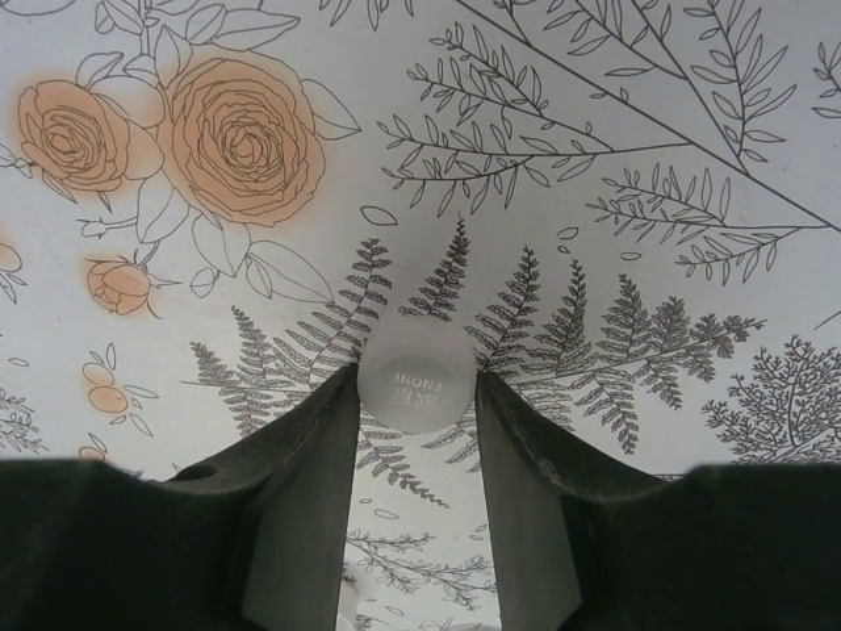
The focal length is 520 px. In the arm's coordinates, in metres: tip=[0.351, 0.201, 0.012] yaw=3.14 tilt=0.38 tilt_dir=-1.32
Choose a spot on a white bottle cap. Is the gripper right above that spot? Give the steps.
White bottle cap: at (418, 360)
Going straight down, the gripper lands at: (417, 379)
Error right in the picture ≈ 0.002 m
Error up in the picture ≈ 0.014 m
Picture right, in the arm's axes = (cos(yaw), sin(yaw)) = (cos(3.14), sin(3.14)) = (-1.000, 0.002)
Picture up, in the arm's axes = (-sin(yaw), cos(yaw)) = (-0.002, -1.000)
Move = error right · picture right + error up · picture up = 0.002 · (-1.000, 0.002) + 0.014 · (-0.002, -1.000) = (-0.002, -0.014) m
Target = tip + move = (0.351, 0.201) + (-0.002, -0.014) = (0.349, 0.187) m
Distance to move = √((-0.002)² + (-0.014)²) = 0.014 m
Lined up (within 0.02 m)? 0.014 < 0.02, so yes
